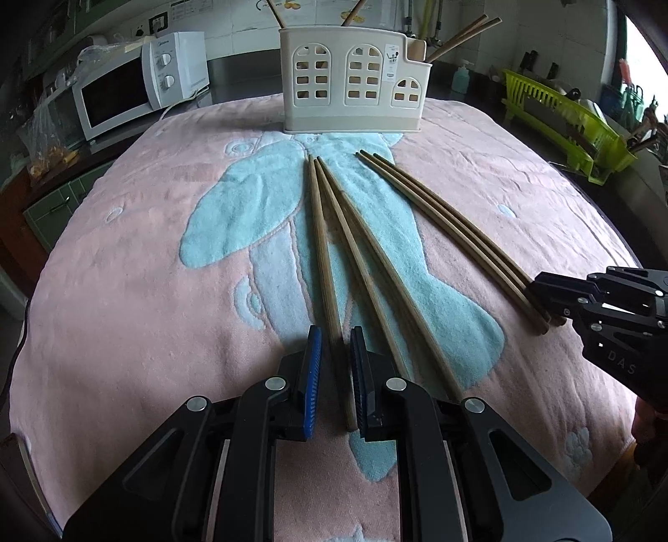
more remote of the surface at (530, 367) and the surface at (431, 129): The surface at (431, 129)
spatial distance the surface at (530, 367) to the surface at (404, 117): 323 millimetres
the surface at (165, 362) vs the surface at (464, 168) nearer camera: The surface at (165, 362)
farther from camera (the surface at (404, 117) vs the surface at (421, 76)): The surface at (404, 117)
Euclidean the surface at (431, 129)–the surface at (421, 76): 96 millimetres
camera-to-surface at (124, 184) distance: 226 millimetres
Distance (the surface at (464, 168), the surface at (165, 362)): 329 millimetres
